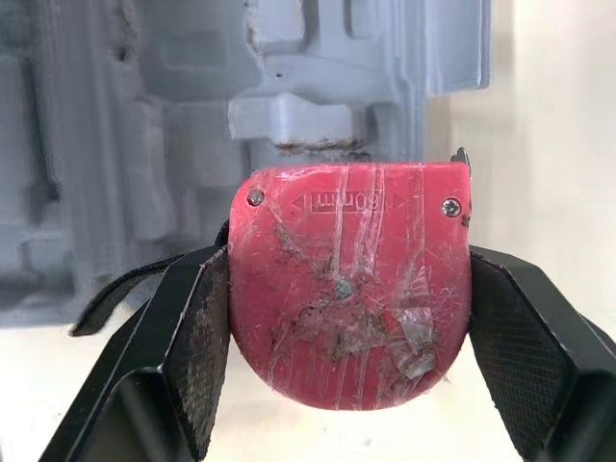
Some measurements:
Relative to the camera, the red tape measure near <348, 297> sits at a depth of 3.3 inches.
The spot at pixel <142, 97> sits deeper in the scene than the spot at pixel <348, 210>, by 1.9 inches.
The direct distance between the spot at pixel <352, 216> and the red tape measure near <348, 297> works out to 0.7 inches.
Of the spot at pixel <352, 216> and the spot at pixel <95, 107>, the shallower in depth is the spot at pixel <352, 216>.
The camera depth at the spot at pixel <395, 148> is 5.2 inches.
The spot at pixel <431, 67> has a depth from the camera of 5.0 inches.
The spot at pixel <446, 292> lies at roughly 3.3 inches from the camera.
